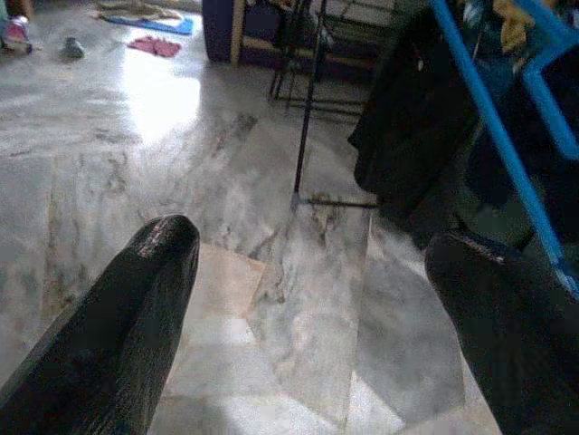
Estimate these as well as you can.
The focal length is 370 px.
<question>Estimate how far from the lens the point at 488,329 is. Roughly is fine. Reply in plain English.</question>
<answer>The z-distance from the camera to the point at 488,329 is 7cm.</answer>
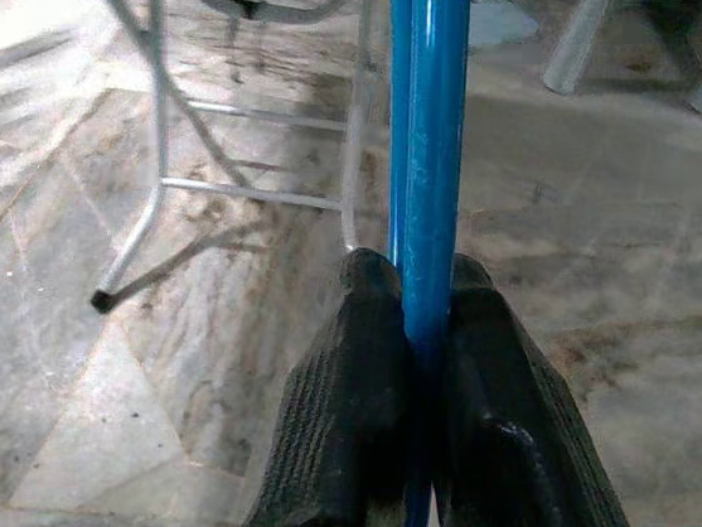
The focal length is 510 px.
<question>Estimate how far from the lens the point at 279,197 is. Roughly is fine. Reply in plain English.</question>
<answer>The z-distance from the camera to the point at 279,197 is 96cm.</answer>
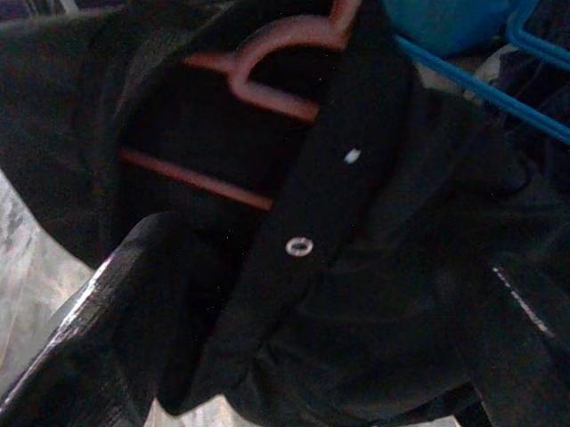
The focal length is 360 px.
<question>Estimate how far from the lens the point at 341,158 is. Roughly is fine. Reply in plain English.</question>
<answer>The z-distance from the camera to the point at 341,158 is 12cm.</answer>
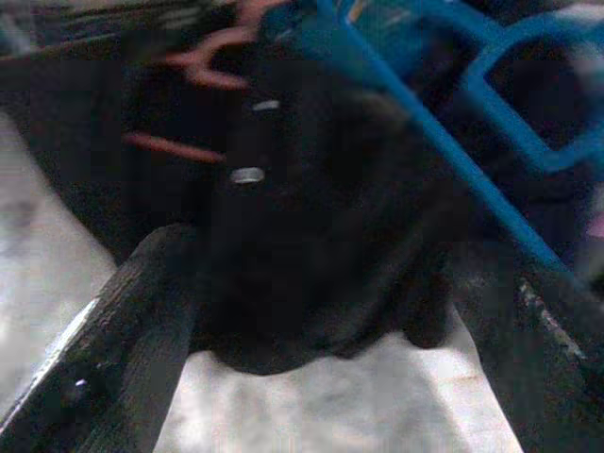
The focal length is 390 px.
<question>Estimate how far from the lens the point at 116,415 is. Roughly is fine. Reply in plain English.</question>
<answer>The z-distance from the camera to the point at 116,415 is 6cm.</answer>
